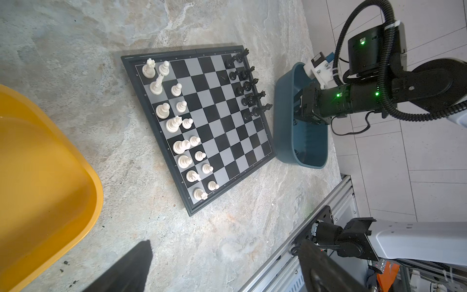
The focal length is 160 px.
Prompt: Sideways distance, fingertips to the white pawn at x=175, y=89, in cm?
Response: 7.7 centimetres to the left

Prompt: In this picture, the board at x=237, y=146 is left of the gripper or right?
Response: right

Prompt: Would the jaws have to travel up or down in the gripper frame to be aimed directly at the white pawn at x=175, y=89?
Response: up

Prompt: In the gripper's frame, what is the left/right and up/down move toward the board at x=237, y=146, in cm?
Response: 2.9 centimetres to the right, then 4.8 centimetres down

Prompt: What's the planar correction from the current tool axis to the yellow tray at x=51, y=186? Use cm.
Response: 21.0 centimetres to the left, then 3.1 centimetres down

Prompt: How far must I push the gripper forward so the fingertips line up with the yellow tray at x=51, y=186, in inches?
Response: approx. 4.1 inches

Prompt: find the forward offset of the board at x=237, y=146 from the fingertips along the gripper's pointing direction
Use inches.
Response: approx. 9.7 inches

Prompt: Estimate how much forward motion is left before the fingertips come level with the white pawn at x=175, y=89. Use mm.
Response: approx. 221 millimetres

